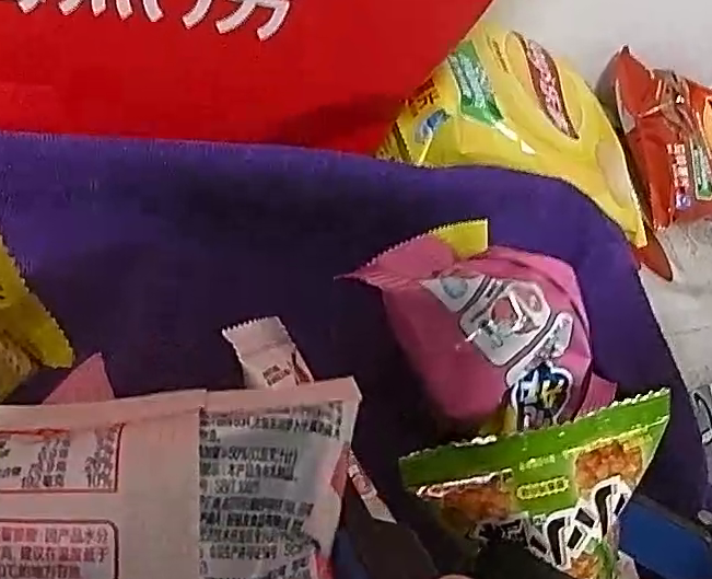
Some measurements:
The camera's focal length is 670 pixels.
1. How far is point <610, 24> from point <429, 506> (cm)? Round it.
38
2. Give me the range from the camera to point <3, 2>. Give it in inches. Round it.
5
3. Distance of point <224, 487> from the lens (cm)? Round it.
10
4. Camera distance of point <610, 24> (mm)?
421
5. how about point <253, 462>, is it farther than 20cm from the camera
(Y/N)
N
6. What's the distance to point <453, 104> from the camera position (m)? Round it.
0.27
